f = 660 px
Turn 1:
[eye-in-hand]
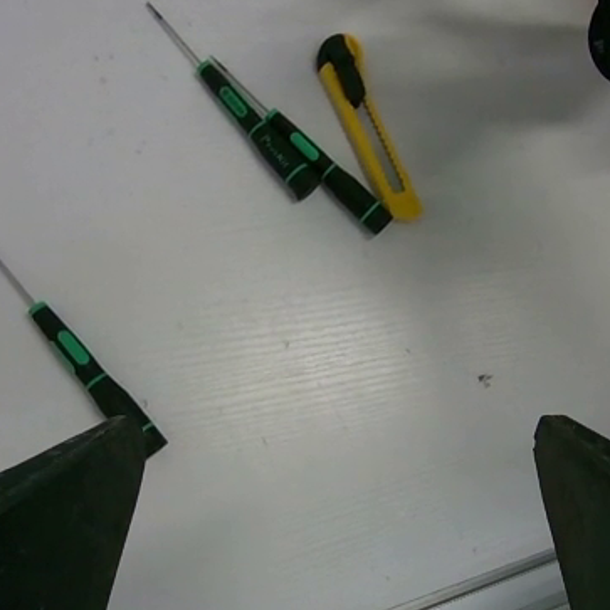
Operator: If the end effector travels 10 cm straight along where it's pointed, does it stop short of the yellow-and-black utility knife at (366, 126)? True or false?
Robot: True
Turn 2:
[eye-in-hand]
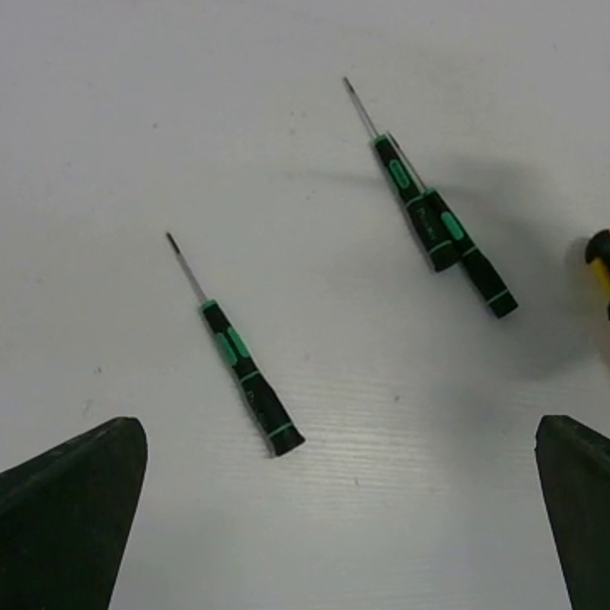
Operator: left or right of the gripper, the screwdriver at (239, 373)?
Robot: From what I can see, left.
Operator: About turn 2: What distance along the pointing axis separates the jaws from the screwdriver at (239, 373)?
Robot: The screwdriver at (239, 373) is 14.4 cm ahead.
